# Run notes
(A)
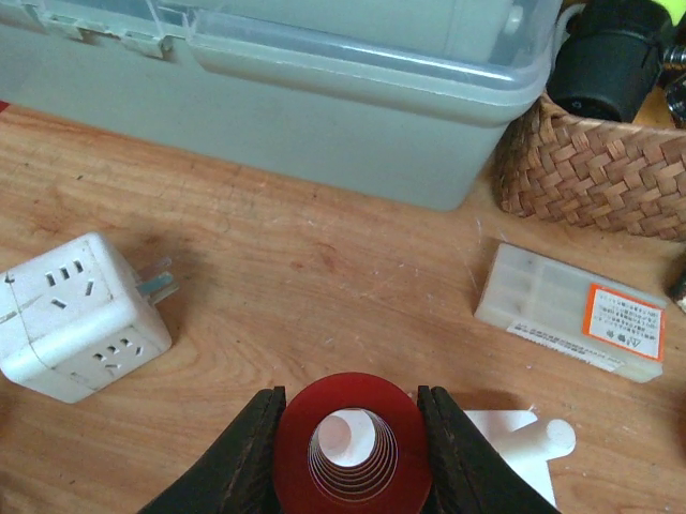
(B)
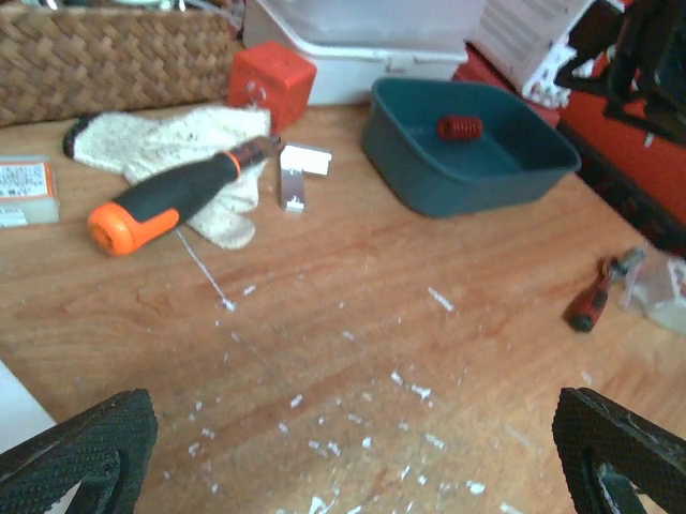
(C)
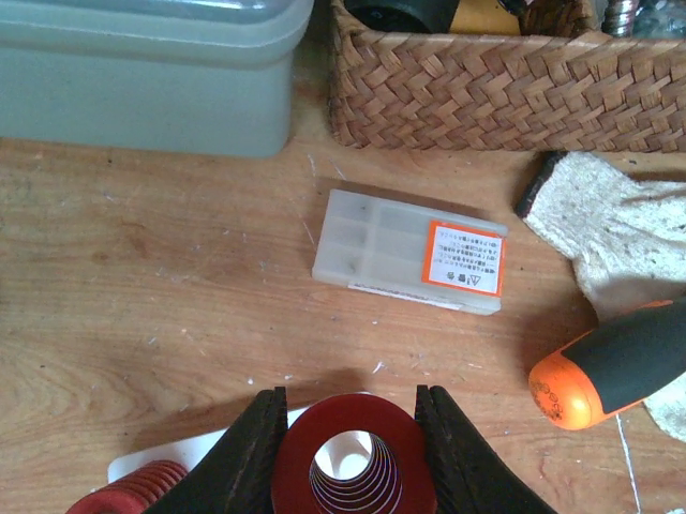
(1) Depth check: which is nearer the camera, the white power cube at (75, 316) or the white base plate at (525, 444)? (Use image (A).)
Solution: the white base plate
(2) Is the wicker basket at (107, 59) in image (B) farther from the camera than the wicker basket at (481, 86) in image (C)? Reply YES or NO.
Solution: YES
